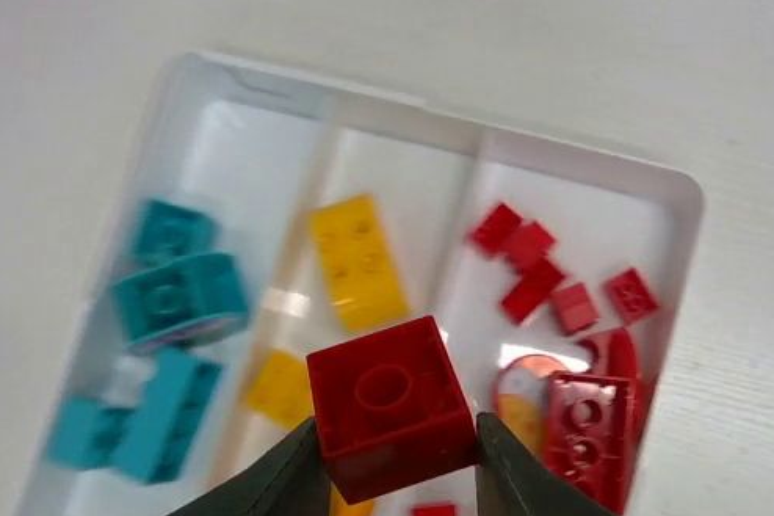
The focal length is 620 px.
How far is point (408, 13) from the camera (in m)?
0.331
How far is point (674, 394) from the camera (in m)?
0.296
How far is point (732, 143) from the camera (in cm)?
30.4
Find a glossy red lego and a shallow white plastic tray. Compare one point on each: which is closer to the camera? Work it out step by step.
Glossy red lego: at (394, 417), depth ≈ 13.2 cm
Shallow white plastic tray: at (257, 143), depth ≈ 32.9 cm
Depths: 13.2 < 32.9
Answer: glossy red lego
